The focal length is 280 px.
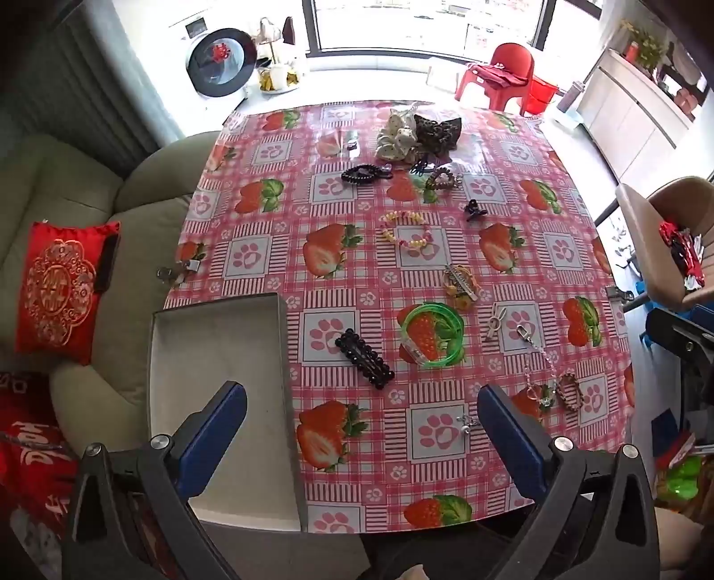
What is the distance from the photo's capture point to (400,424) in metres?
0.294

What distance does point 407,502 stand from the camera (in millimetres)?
260

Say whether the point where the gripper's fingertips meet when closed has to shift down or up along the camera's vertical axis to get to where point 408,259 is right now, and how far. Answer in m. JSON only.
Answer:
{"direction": "up", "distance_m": 0.096}

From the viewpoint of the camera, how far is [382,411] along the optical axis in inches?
11.82

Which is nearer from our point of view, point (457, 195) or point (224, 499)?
point (224, 499)

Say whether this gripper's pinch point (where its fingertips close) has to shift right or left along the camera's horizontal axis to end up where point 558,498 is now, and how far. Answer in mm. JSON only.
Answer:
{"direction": "right", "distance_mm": 53}

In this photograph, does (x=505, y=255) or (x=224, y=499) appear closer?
(x=224, y=499)

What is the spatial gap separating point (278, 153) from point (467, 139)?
1.239ft

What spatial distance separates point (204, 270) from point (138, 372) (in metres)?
0.303

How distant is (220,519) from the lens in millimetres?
233

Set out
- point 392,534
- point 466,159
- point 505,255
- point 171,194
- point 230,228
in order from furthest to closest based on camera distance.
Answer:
point 171,194 > point 466,159 > point 230,228 > point 505,255 > point 392,534

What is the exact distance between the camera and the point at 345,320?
33.8 centimetres

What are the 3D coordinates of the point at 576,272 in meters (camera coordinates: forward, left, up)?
(0.346, -0.353, 0.053)

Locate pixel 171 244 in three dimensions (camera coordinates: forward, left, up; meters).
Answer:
(0.502, 0.421, 0.135)

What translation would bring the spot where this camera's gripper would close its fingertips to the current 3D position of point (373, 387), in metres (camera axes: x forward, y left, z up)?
(0.179, -0.016, -0.060)

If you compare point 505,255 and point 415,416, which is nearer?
point 415,416

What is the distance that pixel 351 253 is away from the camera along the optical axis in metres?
0.370

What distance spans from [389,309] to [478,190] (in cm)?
26.3

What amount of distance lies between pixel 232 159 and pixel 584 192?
57.69 inches

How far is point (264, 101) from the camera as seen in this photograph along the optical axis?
1510 mm

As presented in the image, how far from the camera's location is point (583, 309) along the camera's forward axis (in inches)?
12.78

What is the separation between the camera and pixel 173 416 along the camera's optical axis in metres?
0.296

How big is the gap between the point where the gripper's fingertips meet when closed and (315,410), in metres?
0.201

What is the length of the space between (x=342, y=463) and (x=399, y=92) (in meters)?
1.992

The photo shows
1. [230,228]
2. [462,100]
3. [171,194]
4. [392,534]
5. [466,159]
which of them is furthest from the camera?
[462,100]

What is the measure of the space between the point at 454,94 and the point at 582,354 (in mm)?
1914

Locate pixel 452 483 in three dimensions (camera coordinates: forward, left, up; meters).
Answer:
(0.264, -0.110, -0.212)
